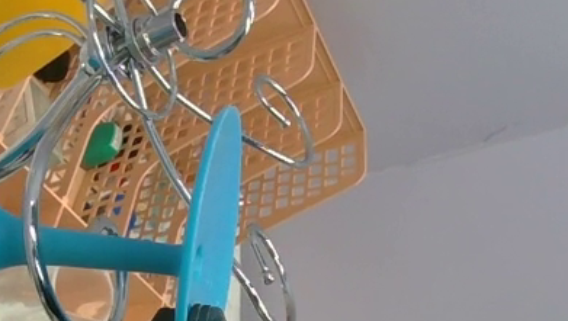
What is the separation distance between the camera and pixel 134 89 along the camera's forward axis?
231 mm

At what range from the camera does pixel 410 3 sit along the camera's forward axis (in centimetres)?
73.1

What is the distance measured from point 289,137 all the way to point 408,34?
19.1 cm

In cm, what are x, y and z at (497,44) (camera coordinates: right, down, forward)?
(24.9, -13.4, 79.5)

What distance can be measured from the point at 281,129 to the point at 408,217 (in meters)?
0.346

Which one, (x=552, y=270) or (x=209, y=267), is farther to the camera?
(x=552, y=270)

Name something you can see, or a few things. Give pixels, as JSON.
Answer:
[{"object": "wine glass rack", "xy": [140, 29]}]

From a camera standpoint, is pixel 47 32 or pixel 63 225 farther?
pixel 63 225

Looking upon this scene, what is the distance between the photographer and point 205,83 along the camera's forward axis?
702 millimetres

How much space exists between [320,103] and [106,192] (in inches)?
10.17

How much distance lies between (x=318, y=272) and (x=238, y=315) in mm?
145

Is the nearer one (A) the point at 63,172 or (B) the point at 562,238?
(A) the point at 63,172

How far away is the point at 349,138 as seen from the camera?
0.779 m

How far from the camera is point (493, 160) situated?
0.969 metres

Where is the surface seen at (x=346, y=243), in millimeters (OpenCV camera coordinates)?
(96, 133, 1005)

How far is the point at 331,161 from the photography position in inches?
30.39

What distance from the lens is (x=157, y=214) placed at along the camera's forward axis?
2.375ft

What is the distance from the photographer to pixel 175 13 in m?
0.227
